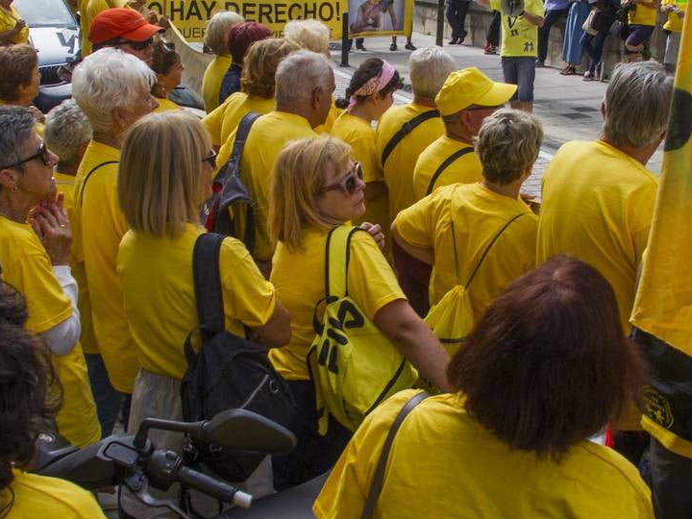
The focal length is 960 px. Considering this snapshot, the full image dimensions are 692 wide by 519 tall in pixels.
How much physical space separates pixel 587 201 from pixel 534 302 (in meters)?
1.43

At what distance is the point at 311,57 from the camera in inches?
169

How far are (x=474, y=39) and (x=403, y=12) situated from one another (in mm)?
2588

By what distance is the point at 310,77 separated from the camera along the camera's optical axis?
167 inches

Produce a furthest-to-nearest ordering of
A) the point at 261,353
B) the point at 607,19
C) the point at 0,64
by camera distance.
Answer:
the point at 607,19 > the point at 0,64 > the point at 261,353

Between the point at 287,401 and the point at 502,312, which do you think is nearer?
the point at 502,312

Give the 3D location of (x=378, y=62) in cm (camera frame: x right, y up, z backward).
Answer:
(16, 95, -461)

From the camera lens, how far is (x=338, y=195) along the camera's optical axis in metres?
3.03

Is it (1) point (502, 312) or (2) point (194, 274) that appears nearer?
(1) point (502, 312)

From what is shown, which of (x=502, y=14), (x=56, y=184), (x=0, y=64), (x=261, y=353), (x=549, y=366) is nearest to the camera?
(x=549, y=366)

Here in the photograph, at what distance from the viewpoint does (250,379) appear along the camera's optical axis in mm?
2777

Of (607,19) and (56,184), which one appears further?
(607,19)

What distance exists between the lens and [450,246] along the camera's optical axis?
138 inches

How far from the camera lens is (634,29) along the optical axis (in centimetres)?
1393

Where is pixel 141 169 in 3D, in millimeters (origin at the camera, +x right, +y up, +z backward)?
(-615, 273, -2915)

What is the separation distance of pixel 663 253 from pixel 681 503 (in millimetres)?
880

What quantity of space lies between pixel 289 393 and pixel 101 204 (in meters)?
1.15

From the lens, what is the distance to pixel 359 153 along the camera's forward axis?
14.6ft

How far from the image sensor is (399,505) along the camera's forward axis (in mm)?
1837

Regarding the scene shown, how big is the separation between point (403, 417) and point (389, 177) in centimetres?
270

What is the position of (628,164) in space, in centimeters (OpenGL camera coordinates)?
(93, 31, -313)

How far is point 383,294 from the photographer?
285 cm

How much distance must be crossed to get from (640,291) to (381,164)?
237 centimetres
